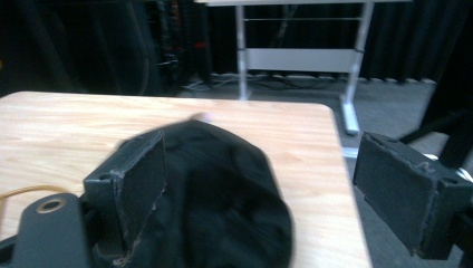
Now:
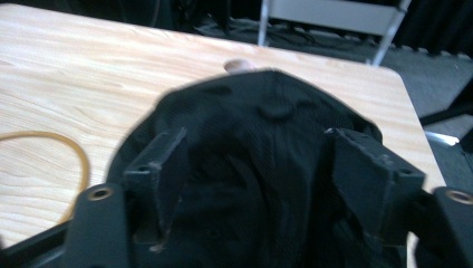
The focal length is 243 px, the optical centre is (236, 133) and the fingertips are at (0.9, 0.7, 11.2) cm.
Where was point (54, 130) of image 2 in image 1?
[51, 183]
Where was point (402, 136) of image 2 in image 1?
[324, 156]
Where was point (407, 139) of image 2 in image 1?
[328, 157]
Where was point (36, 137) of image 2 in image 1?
[36, 190]
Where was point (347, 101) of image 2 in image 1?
[284, 133]
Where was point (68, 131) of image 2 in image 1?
[62, 182]
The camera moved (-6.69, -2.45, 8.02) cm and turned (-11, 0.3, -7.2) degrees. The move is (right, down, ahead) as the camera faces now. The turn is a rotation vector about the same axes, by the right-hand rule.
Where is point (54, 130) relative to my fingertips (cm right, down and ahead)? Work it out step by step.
In image 1: (51, 183)
Lens distortion: small
With the camera's turn undone = (51, 183) rotated by (11, -0.3, 7.2) degrees = (49, 113)
Parallax in y = 113 − 130 = -17 px
Pixels from centre = 113 − 133 = -20 px
Depth = (focal length × move down − pixels from centre × move ahead) ÷ parallax = (243 × (-2.45) − (-20) × 8.02) ÷ (-17) = (-595.35 − (-160.4)) ÷ (-17) = -434.95 ÷ (-17) = 25.6 cm
Right of the camera ≈ -19.4 cm
Down from the camera ≈ -0.4 cm
From the fingertips = (right, down, depth) − fingertips = (-19.4, -0.4, 25.6) − (0.9, 0.7, 11.2) = (-20.3, -1.1, 14.4) cm
Would the fingertips close on that exact spot? no
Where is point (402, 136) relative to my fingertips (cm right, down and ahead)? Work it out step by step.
In image 1: (324, 156)
Lens distortion: small
With the camera's turn undone = (324, 156) rotated by (11, -0.3, 7.2) degrees = (322, 120)
Parallax in x = 322 − 402 = -80 px
Pixels from centre = 322 − 236 = 86 px
Depth = (focal length × move right − pixels from centre × move ahead) ÷ parallax = (243 × (-6.69) − 86 × 8.02) ÷ (-80) = (-1625.67 − 689.72) ÷ (-80) = -2315.39 ÷ (-80) = 28.9 cm
Right of the camera ≈ 19.9 cm
Down from the camera ≈ 0.4 cm
From the fingertips = (right, down, depth) − fingertips = (19.9, 0.4, 28.9) − (0.9, 0.7, 11.2) = (19.0, -0.3, 17.7) cm
Would the fingertips close on that exact spot? no
